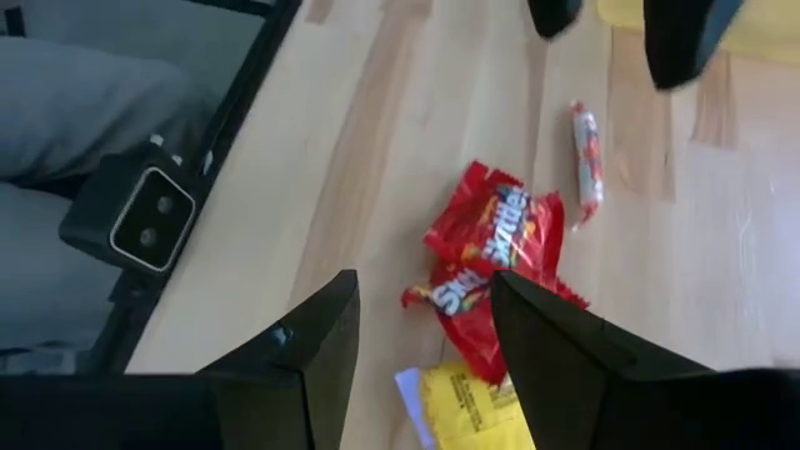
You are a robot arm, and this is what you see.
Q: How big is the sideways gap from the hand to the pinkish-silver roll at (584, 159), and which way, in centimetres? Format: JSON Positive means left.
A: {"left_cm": -10.2}
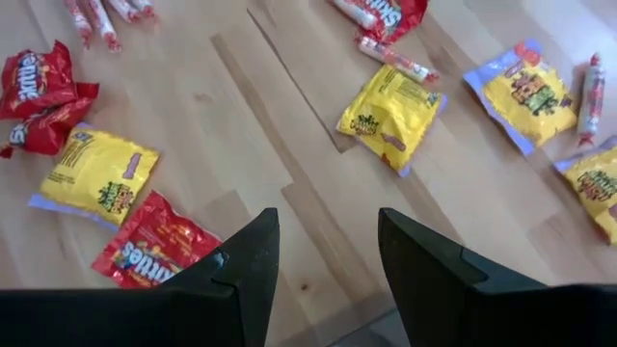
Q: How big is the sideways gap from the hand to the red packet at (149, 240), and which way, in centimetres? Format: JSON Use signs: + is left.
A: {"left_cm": 13.1}
